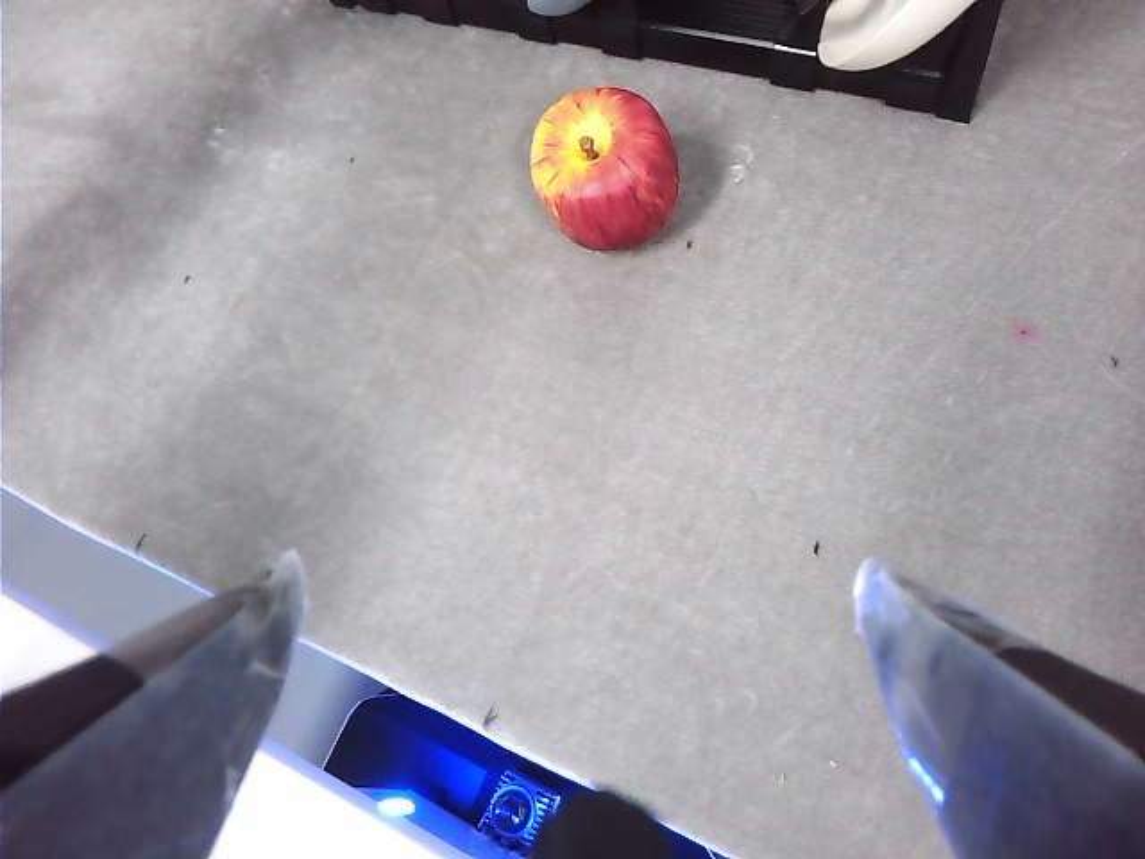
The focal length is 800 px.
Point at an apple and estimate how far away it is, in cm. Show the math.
Location: (602, 156)
Opposite edges: (603, 88), (603, 249)
Size in the image = 249 - 88 = 161 px
Real size: about 7.3 cm
Depth = focal length * real size / size in the image = 800 * 7.3 / 161 = 36.3 cm
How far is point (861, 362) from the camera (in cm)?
37.4
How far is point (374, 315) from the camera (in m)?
0.443
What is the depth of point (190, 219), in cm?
49.8
